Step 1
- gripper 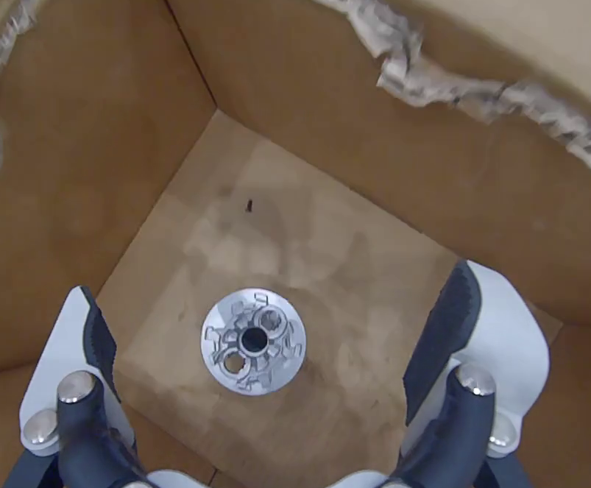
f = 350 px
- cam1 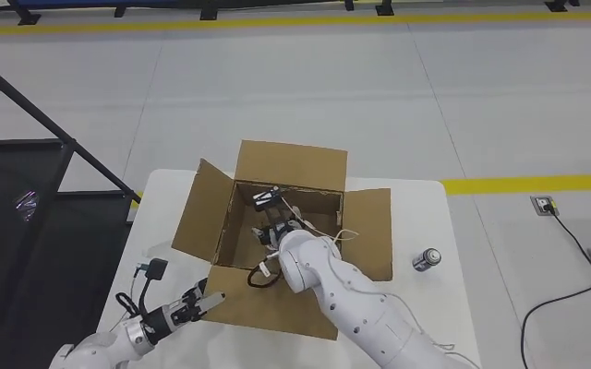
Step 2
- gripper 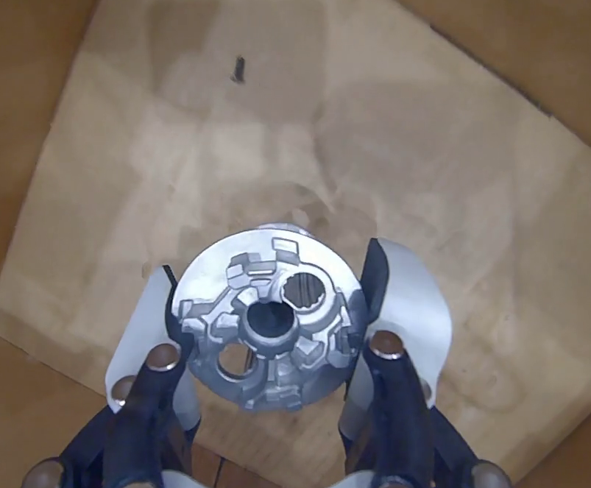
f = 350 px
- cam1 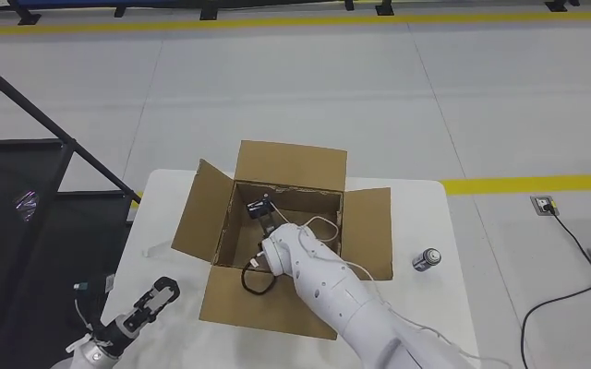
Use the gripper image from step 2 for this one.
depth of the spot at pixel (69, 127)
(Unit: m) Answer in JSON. {"result_m": 0.142}
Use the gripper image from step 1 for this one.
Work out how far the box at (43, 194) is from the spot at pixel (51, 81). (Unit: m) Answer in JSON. {"result_m": 0.054}
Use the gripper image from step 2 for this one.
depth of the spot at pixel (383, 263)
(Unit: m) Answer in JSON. {"result_m": 0.104}
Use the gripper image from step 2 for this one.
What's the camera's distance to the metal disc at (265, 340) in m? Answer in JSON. {"result_m": 0.101}
